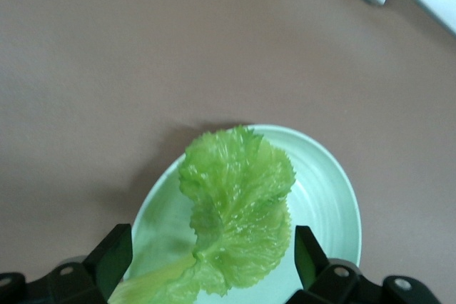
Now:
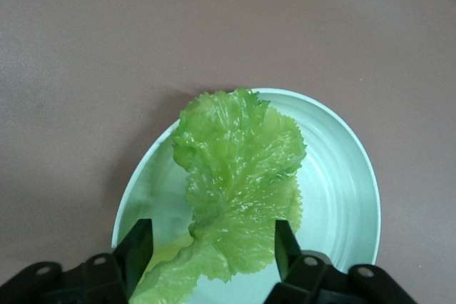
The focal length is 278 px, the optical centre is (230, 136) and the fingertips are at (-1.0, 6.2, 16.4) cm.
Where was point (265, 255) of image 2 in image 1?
[257, 271]
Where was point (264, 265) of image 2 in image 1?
[256, 281]
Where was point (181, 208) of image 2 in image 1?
[185, 232]
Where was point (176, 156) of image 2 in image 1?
[182, 188]
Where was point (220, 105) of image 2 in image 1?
[221, 142]
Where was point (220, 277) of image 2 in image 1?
[217, 292]
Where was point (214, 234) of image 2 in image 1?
[213, 253]
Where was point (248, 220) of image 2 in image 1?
[243, 241]
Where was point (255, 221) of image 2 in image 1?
[249, 241]
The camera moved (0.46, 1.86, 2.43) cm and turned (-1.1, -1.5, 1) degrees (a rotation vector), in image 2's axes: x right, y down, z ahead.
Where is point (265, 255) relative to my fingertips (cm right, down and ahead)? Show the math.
Same point in image 1: (257, 271)
Lens distortion: small, but the shift is too small to rely on once the turn is undone
Depth ≈ 16.9 cm
Right of the camera = (x − centre x) × depth ÷ focal length = (265 − 230) × 16.9 ÷ 278 = 2.1 cm
Down from the camera = (y − centre y) × depth ÷ focal length = (255 − 136) × 16.9 ÷ 278 = 7.2 cm
From the fingertips = (right, down, depth) − fingertips = (2.1, 7.2, 16.9) − (-1.0, 6.2, 16.4) = (3.1, 1.0, 0.5) cm
Between the fingers? maybe
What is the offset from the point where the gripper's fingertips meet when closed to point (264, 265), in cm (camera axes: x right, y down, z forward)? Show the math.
Same point in image 1: (256, 281)
Lens distortion: small
With the camera's turn undone = (256, 281) rotated by (1.1, 1.5, -1) degrees = (266, 274)
Shift in y = 274 − 265 = 9 px, too small to triangulate
Depth ≈ 17.0 cm
Right of the camera = (x − centre x) × depth ÷ focal length = (264 − 230) × 17.0 ÷ 278 = 2.1 cm
Down from the camera = (y − centre y) × depth ÷ focal length = (265 − 136) × 17.0 ÷ 278 = 7.9 cm
From the fingertips = (right, down, depth) − fingertips = (2.1, 7.9, 17.0) − (-1.0, 6.2, 16.4) = (3.1, 1.7, 0.6) cm
Between the fingers? no
